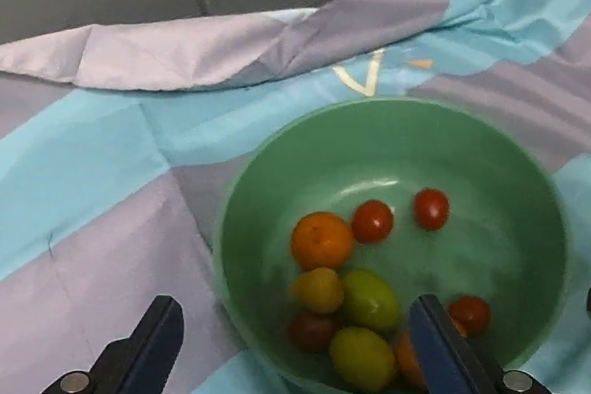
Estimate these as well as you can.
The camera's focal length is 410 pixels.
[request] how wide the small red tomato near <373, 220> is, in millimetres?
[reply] 29 millimetres
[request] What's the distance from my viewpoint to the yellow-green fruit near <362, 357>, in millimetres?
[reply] 211 millimetres
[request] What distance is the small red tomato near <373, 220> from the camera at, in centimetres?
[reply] 27.2 centimetres
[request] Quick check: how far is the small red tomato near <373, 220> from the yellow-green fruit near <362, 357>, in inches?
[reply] 3.8 inches
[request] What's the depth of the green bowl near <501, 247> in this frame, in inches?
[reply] 10.4 inches
